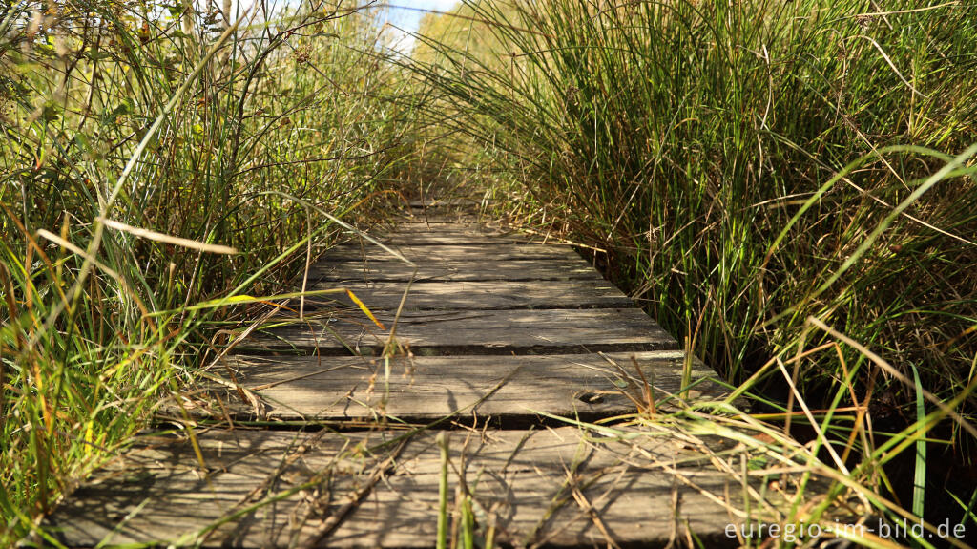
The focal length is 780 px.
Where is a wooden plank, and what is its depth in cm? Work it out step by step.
Position in the image: (408, 492)
Opposite edges: (51, 520), (789, 479)
Size in the image = sqrt((789 - 51)**2 + (520 - 479)**2) = 739 px
Real size ~ 74.0 cm
Depth = focal length * real size / size in the image = 780 * 74.0 / 739 = 78.1 cm
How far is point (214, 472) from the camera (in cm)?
81.1
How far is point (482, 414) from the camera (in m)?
0.95
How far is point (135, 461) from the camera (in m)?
0.82
